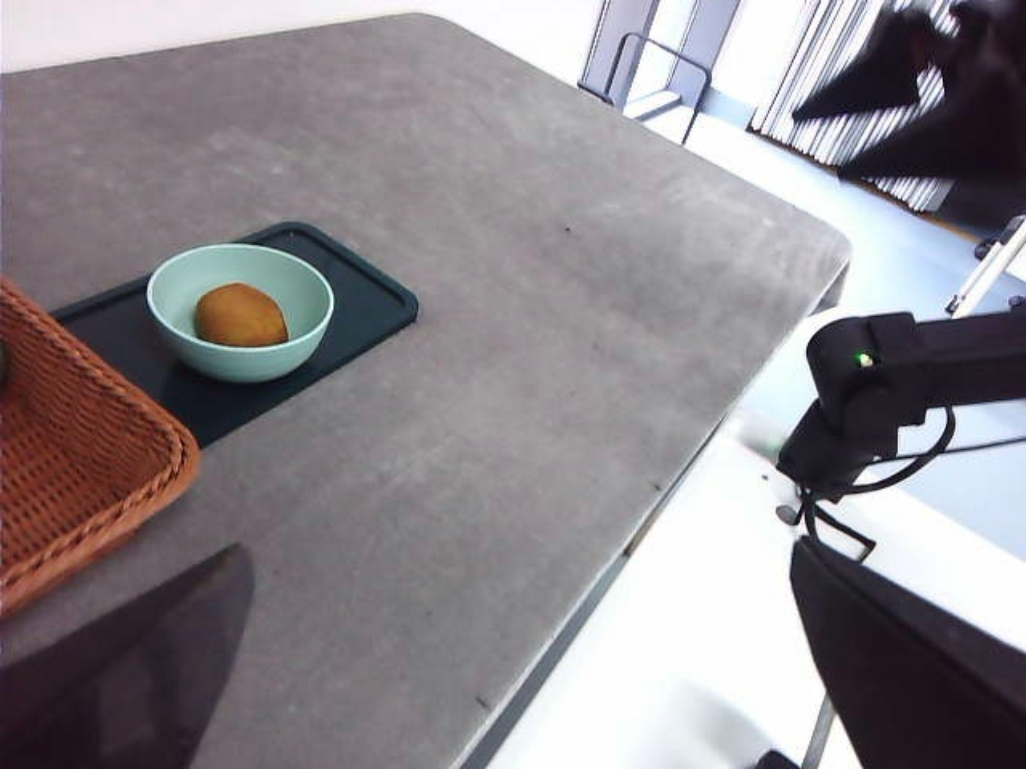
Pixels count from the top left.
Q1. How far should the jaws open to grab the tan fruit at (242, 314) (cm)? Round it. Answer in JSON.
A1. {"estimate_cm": 6}

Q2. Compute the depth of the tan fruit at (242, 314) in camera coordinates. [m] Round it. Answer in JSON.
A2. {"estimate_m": 0.51}

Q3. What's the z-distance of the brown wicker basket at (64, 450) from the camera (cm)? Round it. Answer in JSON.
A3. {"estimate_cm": 44}

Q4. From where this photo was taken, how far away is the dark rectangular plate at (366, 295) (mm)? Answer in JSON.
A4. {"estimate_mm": 638}

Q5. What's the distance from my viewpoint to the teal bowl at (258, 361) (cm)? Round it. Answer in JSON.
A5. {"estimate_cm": 50}

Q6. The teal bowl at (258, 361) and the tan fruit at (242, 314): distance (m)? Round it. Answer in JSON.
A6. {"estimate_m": 0.04}

